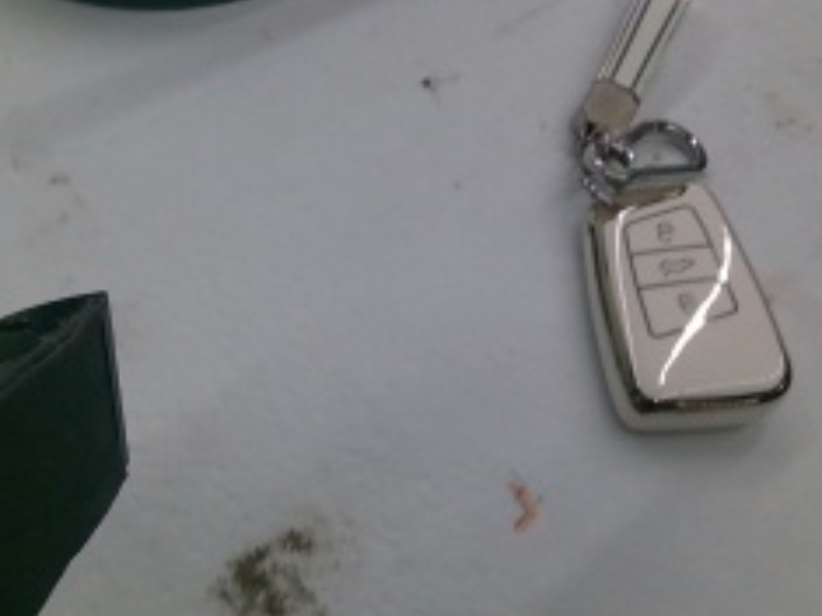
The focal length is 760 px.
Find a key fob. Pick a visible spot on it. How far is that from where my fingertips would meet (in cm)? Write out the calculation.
Where the fingertips would meet: pixel (470, 334), depth ≈ 11.4 cm
Key fob: pixel (697, 365), depth ≈ 17.5 cm
Forward = object depth − fingertip depth = 17.5 − 11.4 = 6.1 cm
Right of the fingertips ≈ 5.8 cm
Down from the fingertips ≈ 1.1 cm
Total distance = √(forward² + right² + down²) = √(6.1² + 5.8² + 1.1²) = 8.5 cm
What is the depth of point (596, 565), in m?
0.16
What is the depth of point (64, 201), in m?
0.21
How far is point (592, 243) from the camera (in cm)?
20.3
